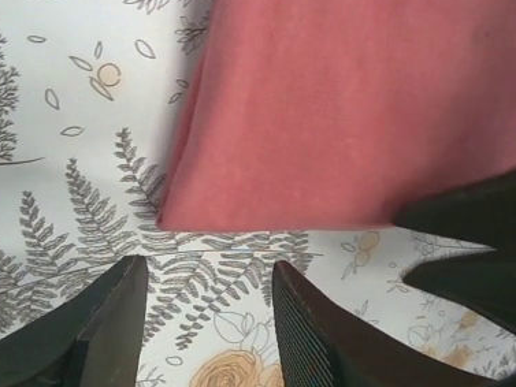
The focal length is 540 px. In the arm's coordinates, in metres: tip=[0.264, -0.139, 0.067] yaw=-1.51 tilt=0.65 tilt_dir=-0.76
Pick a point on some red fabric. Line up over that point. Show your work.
Red fabric: at (419, 30)
Going straight down, the gripper lands at: (132, 198)
Offset right in the image ≈ 0.113 m
Offset up in the image ≈ 0.052 m
Image right, in the arm's axes = (cos(yaw), sin(yaw)) = (cos(-1.51), sin(-1.51)) = (0.061, -0.998)
Image up, in the arm's axes = (-sin(yaw), cos(yaw)) = (0.998, 0.061)
Move = offset right × image right + offset up × image up = 0.113 × (0.061, -0.998) + 0.052 × (0.998, 0.061) = (0.059, -0.110) m
Target = tip + move = (0.264, -0.139) + (0.059, -0.110) = (0.323, -0.249) m
Distance to move = √(0.059² + (-0.110)²) = 0.125 m
Lined up before the move (within 0.02 m)? 0.125 ≥ 0.02, so no
